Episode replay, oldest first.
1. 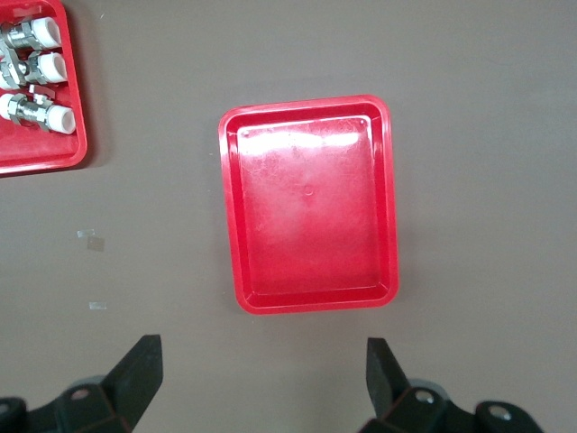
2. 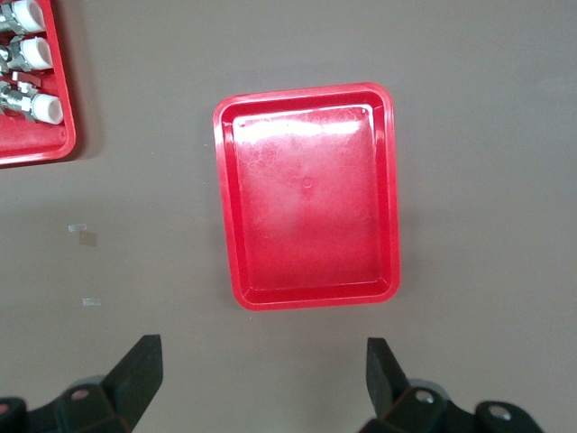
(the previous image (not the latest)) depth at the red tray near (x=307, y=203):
575 mm
